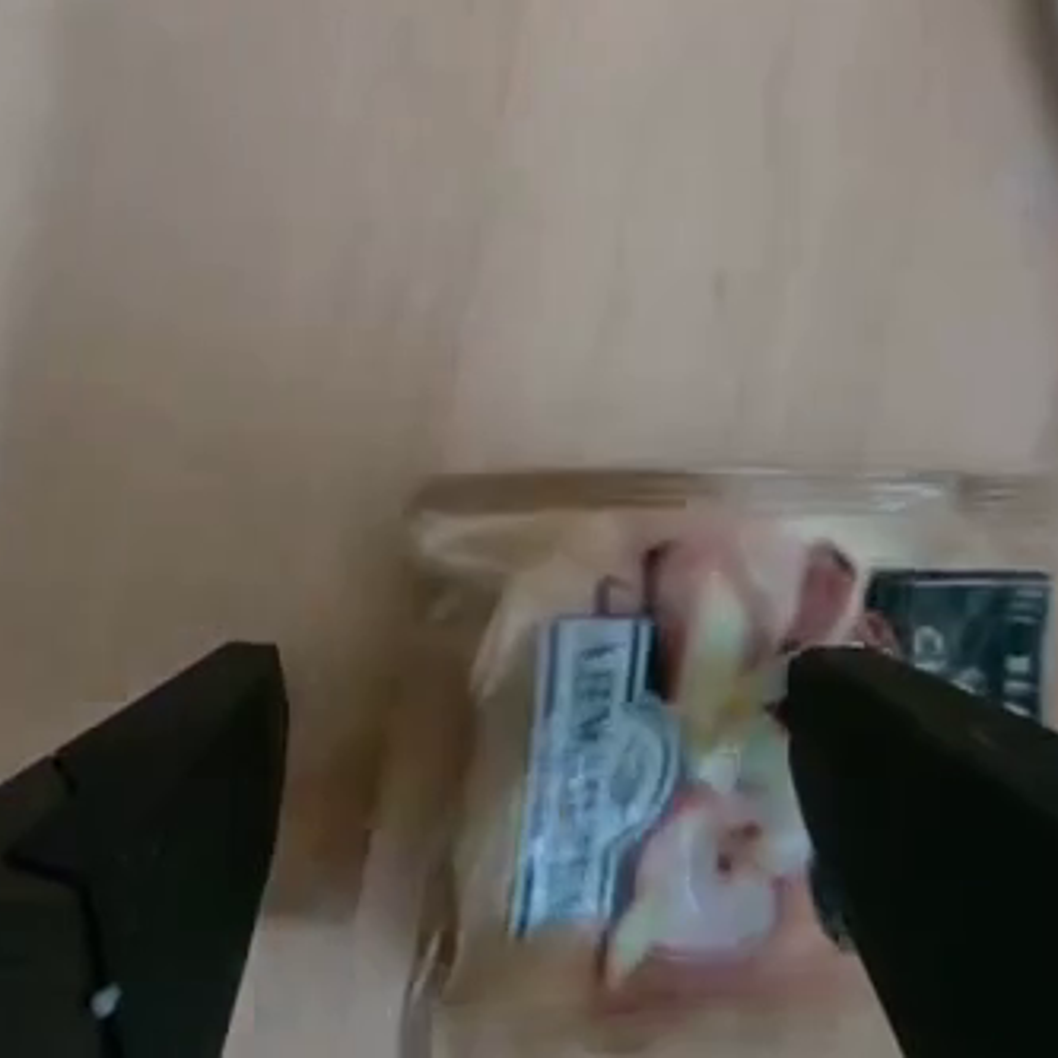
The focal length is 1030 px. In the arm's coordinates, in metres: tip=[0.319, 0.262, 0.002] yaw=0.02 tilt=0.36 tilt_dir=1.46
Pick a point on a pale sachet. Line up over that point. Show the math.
Pale sachet: pixel (719, 748)
Spot straight below the gripper: (534, 662)
Gap right in the image ≈ 0.022 m
Gap up in the image ≈ -0.009 m
Image right, in the arm's axes = (cos(yaw), sin(yaw)) = (cos(0.02), sin(0.02)) = (1.000, 0.020)
Image up, in the arm's axes = (-sin(yaw), cos(yaw)) = (-0.020, 1.000)
Move = gap right × image right + gap up × image up = 0.022 × (1.000, 0.020) + (-0.009) × (-0.020, 1.000) = (0.022, -0.009) m
New position = tip + move = (0.319, 0.262) + (0.022, -0.009) = (0.341, 0.253) m
Length of the move = √(0.022² + (-0.009)²) = 0.024 m
Lined up before the move (within 0.02 m)? 0.024 ≥ 0.02, so no
